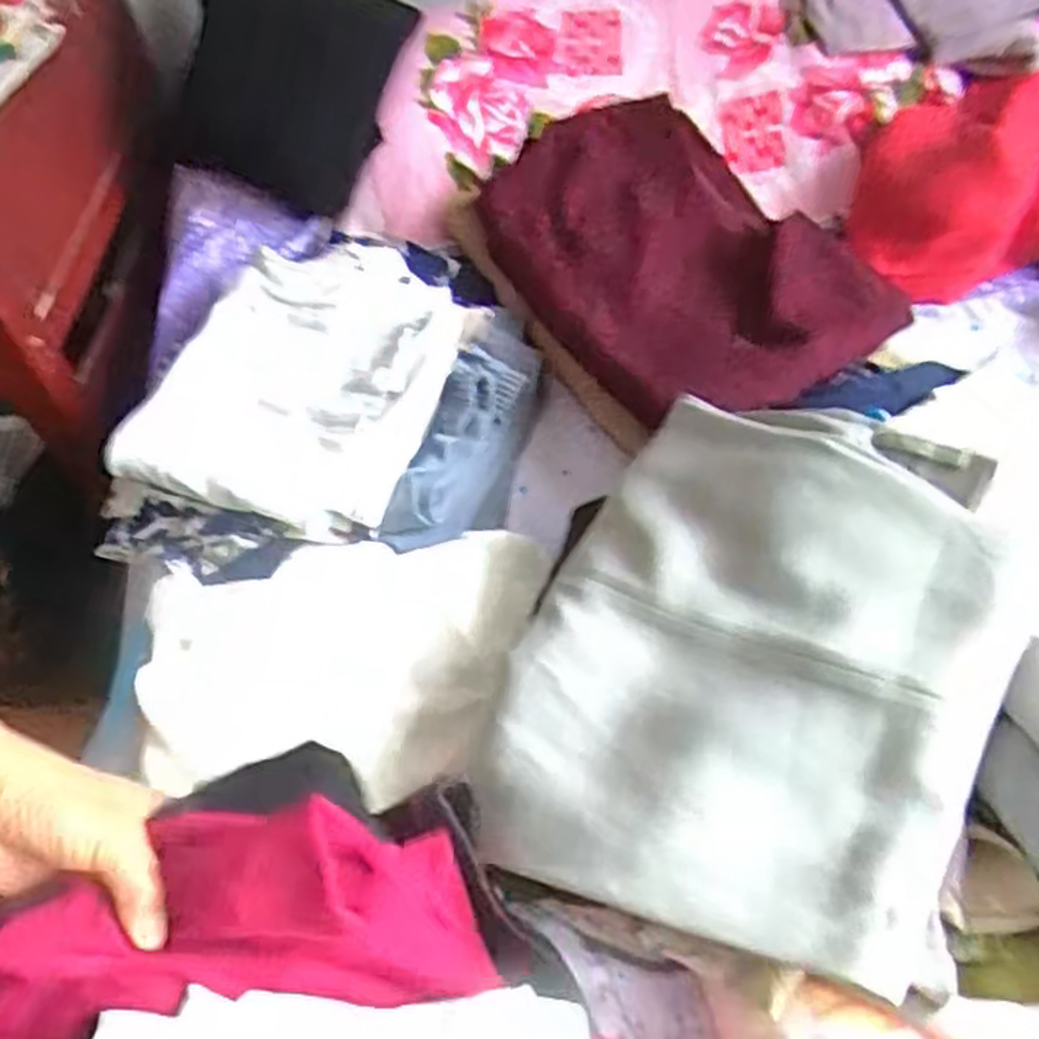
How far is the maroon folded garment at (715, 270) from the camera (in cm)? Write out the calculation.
Edge pixels: (528, 139), (804, 393)
Actual span: about 31.1 cm
Span in the image = sqrt((804 - 528)^2 + (393 - 139)^2) = 375 px
Focal length: about 910 px
Distance from the camera = focal length * actual span / span in the image = 910 * 31.1 / 375 = 75.5 cm
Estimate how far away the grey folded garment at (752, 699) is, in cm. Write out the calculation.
Edge pixels: (867, 419), (698, 933)
Actual span: about 30.5 cm
Span in the image = sqrt((867 - 698)^2 + (933 - 419)^2) = 541 px
Distance from the camera = focal length * actual span / span in the image = 910 * 30.5 / 541 = 51.3 cm
